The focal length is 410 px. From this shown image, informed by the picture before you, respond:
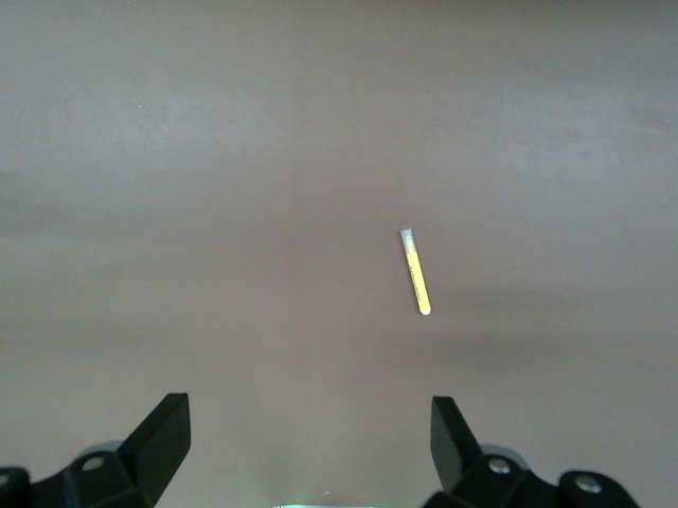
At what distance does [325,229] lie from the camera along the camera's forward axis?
0.605 m

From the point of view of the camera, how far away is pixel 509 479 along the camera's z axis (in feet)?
0.324

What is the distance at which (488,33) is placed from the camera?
567mm

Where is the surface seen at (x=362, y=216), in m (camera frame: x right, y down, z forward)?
(0.031, -0.058, 0.604)

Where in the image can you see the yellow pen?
(416,272)

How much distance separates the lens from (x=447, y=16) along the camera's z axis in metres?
0.562

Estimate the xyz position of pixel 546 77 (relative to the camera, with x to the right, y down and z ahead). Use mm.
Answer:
(291, -254, 578)

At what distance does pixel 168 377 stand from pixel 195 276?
16.7cm

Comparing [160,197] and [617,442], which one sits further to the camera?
[617,442]

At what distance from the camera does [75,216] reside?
59.1 cm

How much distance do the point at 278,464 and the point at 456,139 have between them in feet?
1.897

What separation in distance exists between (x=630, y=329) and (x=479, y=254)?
10.96 inches

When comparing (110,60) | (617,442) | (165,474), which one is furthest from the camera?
(617,442)

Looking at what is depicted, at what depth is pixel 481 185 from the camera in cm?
60.1

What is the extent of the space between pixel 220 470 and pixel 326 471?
0.172 meters

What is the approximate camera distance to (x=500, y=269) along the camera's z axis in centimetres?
62.2

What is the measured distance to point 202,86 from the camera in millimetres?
568

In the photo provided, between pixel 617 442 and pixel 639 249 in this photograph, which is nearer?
pixel 639 249
